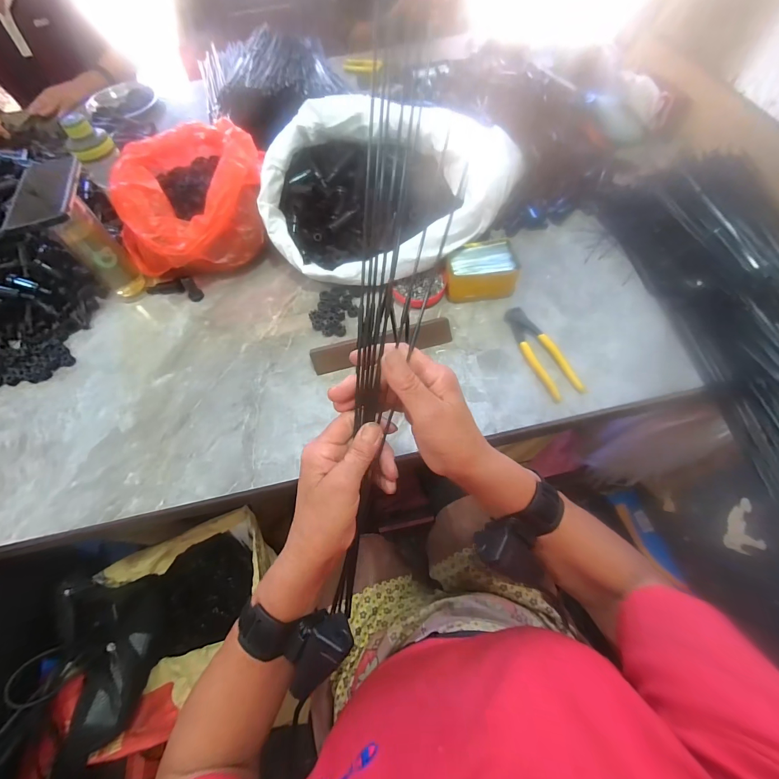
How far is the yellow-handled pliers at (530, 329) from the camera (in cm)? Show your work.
Opposite edges: (518, 307), (577, 392)
Actual span across the line of sight: about 15.7 cm
Span in the image = sqrt((577 - 518)^2 + (392 - 307)^2) = 103 px
Focal length: about 360 px
Distance from the camera = focal length * actual span / span in the image = 360 * 15.7 / 103 = 54.9 cm
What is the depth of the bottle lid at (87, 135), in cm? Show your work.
Opposite edges: (62, 117), (104, 158)
Actual span across the line of sight: about 10.0 cm
Span in the image = sqrt((104 - 62)^2 + (158 - 117)^2) = 59 px
Distance from the camera = focal length * actual span / span in the image = 360 * 10.0 / 59 = 61.0 cm
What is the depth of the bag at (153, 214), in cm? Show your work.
Opposite edges: (189, 122), (189, 274)
Actual span across the line of sight: about 26.8 cm
Span in the image = 274 - 122 = 152 px
Distance from the camera = focal length * actual span / span in the image = 360 * 26.8 / 152 = 63.5 cm
